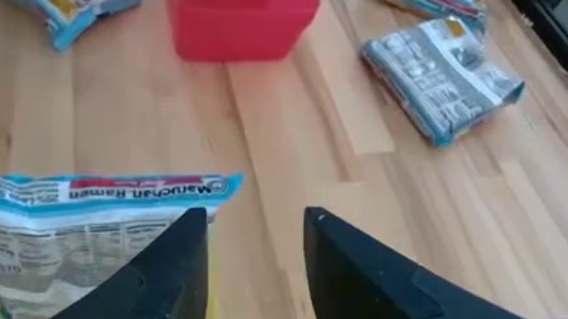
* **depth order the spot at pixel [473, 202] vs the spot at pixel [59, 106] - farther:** spot at pixel [473, 202]
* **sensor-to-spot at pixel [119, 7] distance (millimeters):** 416
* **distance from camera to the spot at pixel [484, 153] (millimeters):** 460
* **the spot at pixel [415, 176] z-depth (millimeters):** 422
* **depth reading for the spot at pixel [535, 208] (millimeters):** 440
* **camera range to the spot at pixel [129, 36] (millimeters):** 418
